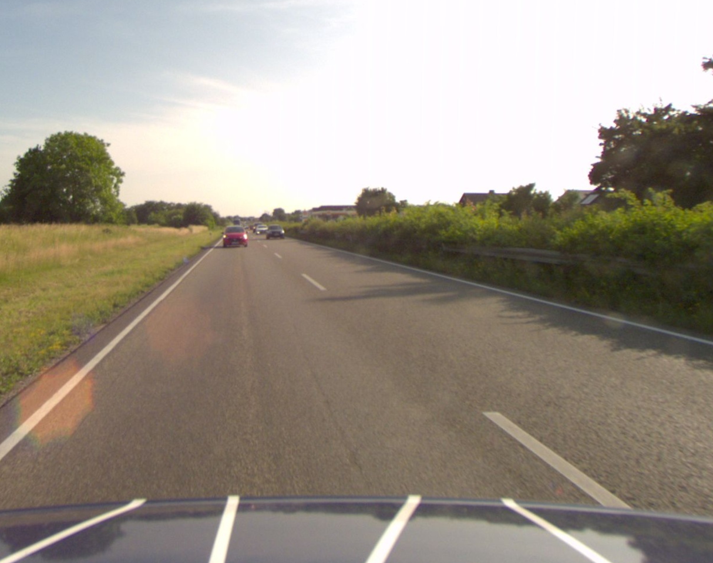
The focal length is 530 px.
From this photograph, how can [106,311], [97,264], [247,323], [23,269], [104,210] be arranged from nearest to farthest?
1. [247,323]
2. [106,311]
3. [23,269]
4. [97,264]
5. [104,210]

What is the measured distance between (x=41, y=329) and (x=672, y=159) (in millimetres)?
36191

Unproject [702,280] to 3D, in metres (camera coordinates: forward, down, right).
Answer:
(9.12, -0.07, 4.76)

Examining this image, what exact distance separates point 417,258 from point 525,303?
10284mm

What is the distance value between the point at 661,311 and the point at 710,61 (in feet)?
105

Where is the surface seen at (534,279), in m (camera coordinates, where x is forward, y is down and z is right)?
(13.34, -0.10, 3.73)

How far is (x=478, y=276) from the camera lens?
14.7 meters

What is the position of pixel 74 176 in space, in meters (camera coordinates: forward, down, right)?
(49.17, -10.55, -28.98)

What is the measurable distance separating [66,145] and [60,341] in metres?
52.1

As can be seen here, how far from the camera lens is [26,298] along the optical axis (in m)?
11.8

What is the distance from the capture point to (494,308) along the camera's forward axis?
424 inches

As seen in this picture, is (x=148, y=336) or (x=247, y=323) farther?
(x=247, y=323)

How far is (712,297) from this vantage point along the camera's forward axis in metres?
9.00

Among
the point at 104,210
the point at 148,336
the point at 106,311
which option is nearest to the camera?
the point at 148,336

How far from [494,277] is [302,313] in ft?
19.9

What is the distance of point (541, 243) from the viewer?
13.4m

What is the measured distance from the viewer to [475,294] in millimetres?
12661

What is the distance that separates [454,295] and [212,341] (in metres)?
6.36

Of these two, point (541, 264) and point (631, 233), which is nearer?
point (631, 233)

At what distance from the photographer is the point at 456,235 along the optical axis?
1776cm

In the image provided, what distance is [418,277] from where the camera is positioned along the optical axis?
15.9 m

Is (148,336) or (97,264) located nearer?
(148,336)

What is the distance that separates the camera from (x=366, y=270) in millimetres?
18177
